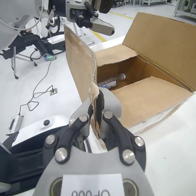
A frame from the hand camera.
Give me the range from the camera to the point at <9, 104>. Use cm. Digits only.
131.5

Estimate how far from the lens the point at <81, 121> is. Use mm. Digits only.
81

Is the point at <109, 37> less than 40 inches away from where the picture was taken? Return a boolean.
false

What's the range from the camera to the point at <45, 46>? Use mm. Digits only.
1847

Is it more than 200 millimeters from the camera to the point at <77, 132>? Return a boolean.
false

